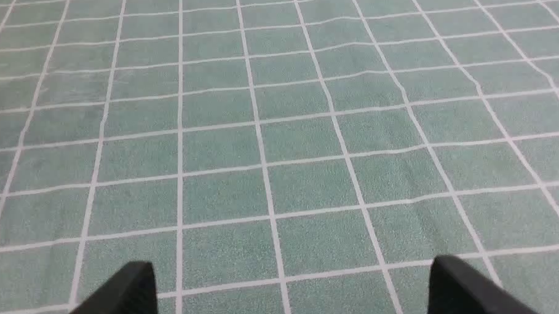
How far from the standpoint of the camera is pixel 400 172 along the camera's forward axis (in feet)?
1.01

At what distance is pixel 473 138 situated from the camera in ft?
1.08

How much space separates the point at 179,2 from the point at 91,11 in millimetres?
73

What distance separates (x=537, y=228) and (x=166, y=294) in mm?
181

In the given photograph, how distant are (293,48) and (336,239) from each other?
0.18 meters

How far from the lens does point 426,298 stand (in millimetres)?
249

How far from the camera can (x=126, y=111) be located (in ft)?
1.18

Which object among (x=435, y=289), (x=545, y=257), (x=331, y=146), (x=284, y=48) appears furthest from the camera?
(x=284, y=48)

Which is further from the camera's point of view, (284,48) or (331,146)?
(284,48)

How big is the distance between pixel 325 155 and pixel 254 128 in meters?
0.05

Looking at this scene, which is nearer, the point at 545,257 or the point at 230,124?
the point at 545,257

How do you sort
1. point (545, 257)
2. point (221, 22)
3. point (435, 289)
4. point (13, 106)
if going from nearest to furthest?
point (435, 289) → point (545, 257) → point (13, 106) → point (221, 22)

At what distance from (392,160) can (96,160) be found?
0.564ft

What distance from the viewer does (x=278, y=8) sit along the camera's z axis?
0.46 meters

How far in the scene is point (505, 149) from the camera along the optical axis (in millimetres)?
321

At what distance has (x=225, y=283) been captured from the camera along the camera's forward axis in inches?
10.19

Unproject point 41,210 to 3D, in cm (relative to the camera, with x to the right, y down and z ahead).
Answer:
(-12.8, 2.9, 29.8)

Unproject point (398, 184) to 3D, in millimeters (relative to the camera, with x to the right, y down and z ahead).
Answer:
(64, 15, 303)

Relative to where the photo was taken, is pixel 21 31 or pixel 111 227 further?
pixel 21 31

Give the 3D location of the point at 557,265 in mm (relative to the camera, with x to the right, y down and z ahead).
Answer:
(128, 50, 261)

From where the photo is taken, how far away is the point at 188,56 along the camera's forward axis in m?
0.41

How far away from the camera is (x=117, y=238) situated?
0.28 meters

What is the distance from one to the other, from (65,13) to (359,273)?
13.68 inches
